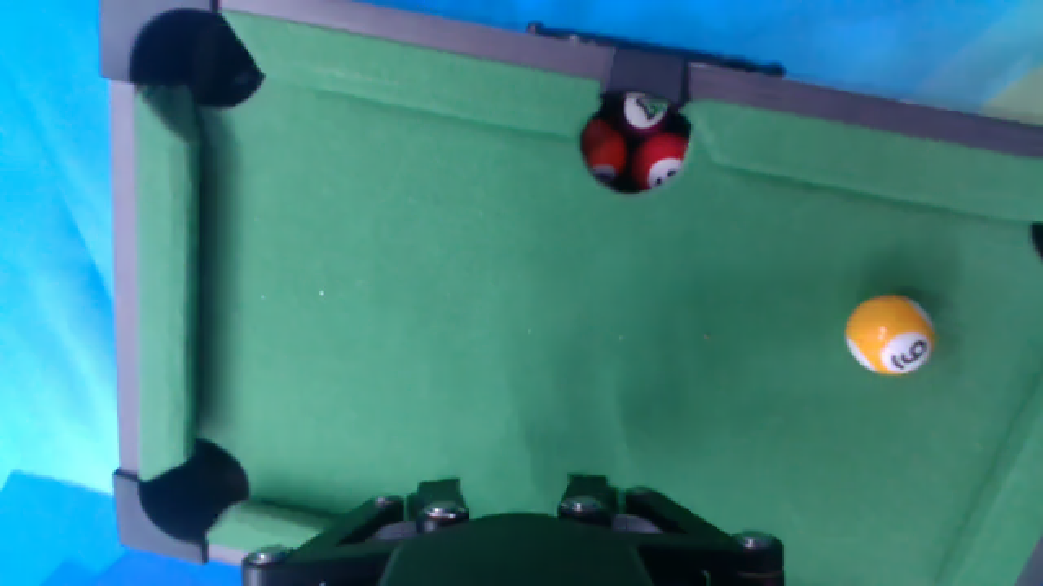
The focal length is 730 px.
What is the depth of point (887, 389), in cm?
25.8
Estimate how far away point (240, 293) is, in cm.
28.0
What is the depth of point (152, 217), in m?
0.256
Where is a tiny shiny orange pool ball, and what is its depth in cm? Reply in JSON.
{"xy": [888, 336], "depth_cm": 22.7}
